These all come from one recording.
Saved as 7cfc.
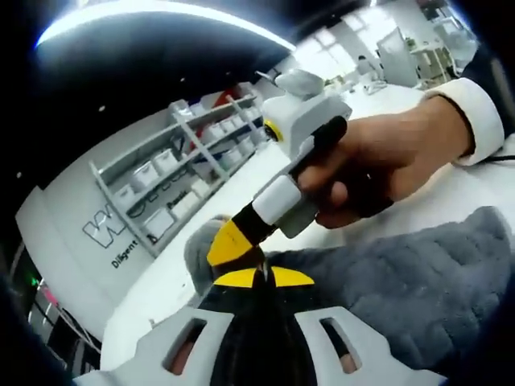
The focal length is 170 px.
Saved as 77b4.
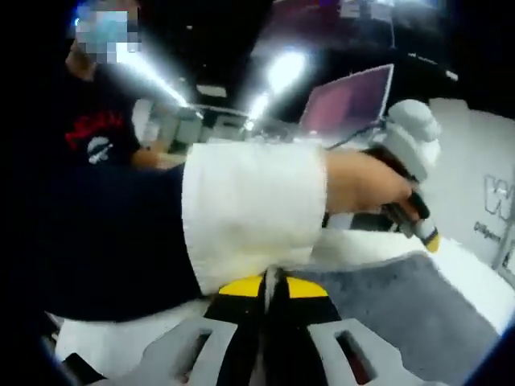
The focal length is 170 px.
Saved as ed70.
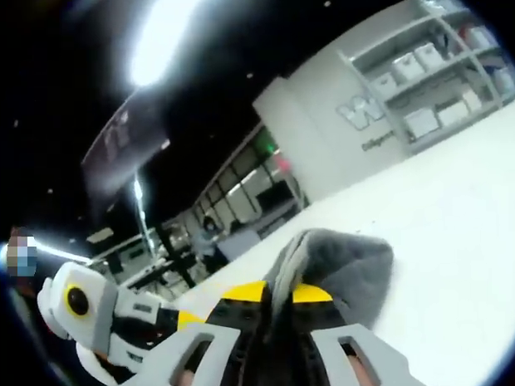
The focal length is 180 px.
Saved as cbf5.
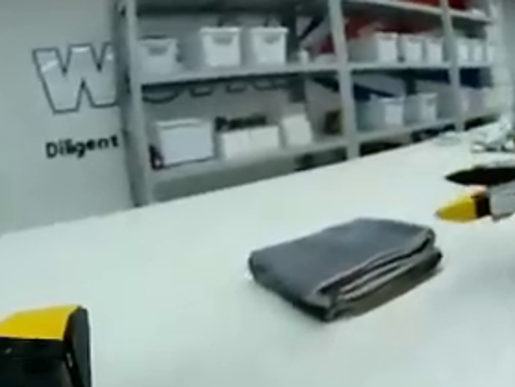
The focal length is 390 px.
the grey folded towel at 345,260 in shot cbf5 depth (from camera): 436 millimetres.
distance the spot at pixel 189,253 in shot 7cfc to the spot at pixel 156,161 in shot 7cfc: 2199 millimetres.
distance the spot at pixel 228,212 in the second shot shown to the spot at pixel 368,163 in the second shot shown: 117 millimetres.
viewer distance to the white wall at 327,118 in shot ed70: 2344 millimetres.
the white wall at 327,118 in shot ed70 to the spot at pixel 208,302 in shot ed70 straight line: 2686 millimetres.
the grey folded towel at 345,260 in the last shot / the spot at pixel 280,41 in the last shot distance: 2309 millimetres.
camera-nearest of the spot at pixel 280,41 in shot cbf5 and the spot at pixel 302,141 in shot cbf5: The spot at pixel 280,41 in shot cbf5.
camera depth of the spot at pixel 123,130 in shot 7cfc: 2141 millimetres.
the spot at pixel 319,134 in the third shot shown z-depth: 2324 millimetres.
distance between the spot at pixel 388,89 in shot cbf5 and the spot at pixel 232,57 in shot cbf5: 2165 millimetres.
